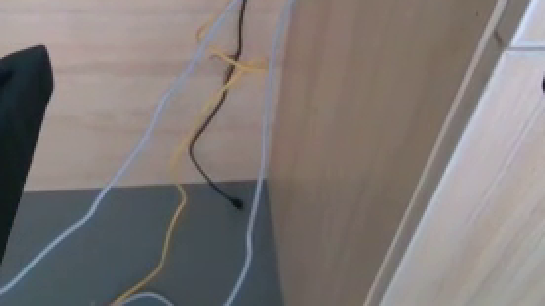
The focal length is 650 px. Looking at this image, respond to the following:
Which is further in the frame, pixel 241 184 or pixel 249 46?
pixel 241 184

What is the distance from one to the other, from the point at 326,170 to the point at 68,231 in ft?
1.86

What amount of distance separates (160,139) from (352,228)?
0.53m

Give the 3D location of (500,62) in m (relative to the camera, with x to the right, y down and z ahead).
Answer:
(0.129, -0.052, 0.375)

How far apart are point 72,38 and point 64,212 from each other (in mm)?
369

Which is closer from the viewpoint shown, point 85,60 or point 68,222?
point 85,60

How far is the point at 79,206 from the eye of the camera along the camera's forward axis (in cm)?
116.2

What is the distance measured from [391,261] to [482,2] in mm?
259

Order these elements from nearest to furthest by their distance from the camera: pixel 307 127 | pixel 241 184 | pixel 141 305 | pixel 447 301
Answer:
pixel 447 301
pixel 307 127
pixel 141 305
pixel 241 184

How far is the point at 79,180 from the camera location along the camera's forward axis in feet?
3.85

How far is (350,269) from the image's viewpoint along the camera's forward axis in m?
0.69

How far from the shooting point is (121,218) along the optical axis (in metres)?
1.16

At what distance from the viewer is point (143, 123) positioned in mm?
1074

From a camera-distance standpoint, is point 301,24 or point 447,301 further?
point 301,24

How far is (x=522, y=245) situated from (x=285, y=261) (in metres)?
0.55

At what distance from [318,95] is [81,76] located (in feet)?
1.30

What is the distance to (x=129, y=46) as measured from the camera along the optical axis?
3.080 ft

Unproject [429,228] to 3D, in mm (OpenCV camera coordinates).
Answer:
(117, 57, 507)

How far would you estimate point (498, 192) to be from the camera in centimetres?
48.4

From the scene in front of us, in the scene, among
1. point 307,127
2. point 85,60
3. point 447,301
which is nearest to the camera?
point 447,301

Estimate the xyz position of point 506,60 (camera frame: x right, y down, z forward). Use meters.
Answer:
(0.132, -0.053, 0.374)

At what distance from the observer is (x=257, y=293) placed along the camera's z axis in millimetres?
1110

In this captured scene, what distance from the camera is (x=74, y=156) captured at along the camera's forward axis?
1.12 meters
